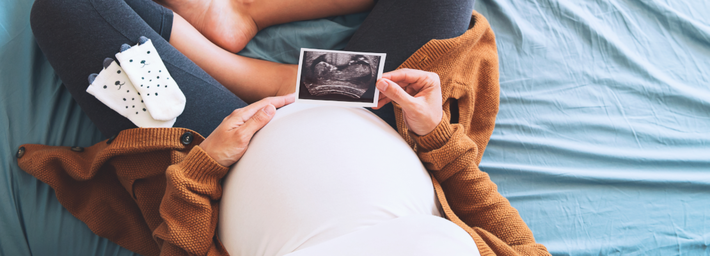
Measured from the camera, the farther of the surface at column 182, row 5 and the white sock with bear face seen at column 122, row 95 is the surface at column 182, row 5.
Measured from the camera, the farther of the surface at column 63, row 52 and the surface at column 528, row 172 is the surface at column 528, row 172.
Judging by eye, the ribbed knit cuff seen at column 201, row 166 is 0.496 metres from the camera.
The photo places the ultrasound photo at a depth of 0.522 metres.
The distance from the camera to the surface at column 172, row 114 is 0.560 metres.
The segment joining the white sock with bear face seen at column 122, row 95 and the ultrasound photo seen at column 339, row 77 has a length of 0.283 metres.
